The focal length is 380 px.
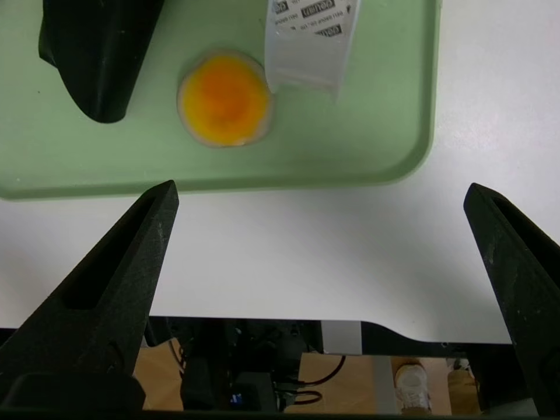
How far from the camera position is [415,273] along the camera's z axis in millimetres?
315

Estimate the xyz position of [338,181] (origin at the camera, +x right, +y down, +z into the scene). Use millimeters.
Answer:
(45, -21, 288)

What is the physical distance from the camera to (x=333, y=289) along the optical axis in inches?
13.22

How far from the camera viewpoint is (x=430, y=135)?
0.26 metres

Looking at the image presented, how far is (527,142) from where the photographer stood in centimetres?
25.3

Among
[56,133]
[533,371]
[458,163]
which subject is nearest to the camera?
[533,371]

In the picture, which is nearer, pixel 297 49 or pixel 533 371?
pixel 533 371

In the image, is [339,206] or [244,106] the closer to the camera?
[244,106]

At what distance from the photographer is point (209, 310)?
1.224ft

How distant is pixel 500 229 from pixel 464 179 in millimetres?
193

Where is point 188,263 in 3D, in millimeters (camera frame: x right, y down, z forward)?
(-85, 50, 350)

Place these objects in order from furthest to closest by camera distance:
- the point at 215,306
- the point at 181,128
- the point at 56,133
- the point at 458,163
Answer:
the point at 215,306 > the point at 56,133 > the point at 181,128 > the point at 458,163

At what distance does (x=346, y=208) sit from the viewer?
0.981 feet

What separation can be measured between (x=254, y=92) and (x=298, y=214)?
109 mm

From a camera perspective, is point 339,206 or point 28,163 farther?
point 28,163

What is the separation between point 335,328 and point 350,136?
0.20 metres

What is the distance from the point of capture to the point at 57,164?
0.32 meters

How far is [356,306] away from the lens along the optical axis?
34.1 cm

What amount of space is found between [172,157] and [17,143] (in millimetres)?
138

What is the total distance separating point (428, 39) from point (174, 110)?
0.595 ft

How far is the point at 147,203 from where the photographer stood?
0.355 ft

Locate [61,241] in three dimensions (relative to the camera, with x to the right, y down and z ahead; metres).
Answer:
(-0.209, 0.030, 0.365)

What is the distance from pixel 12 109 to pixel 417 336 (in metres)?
0.40
